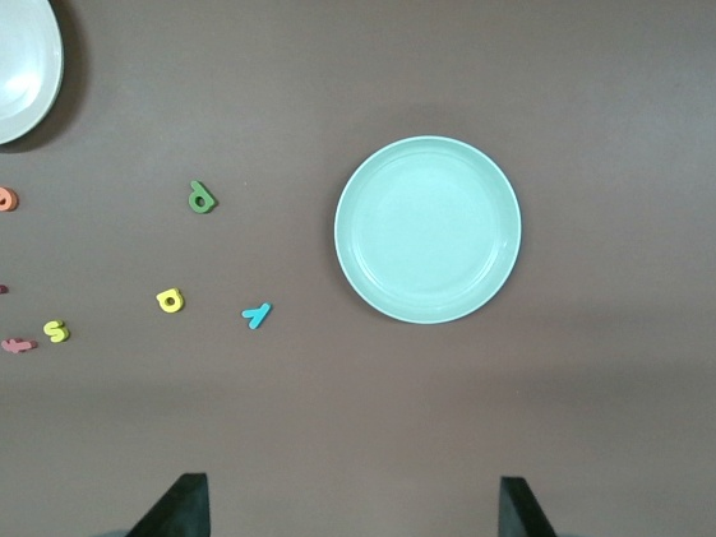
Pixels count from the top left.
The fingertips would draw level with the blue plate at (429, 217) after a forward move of 15.5 in.
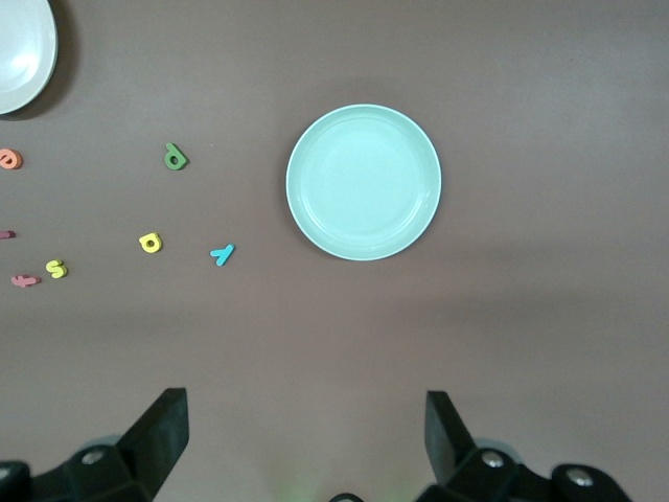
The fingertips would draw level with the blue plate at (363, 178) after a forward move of 15.2 in.
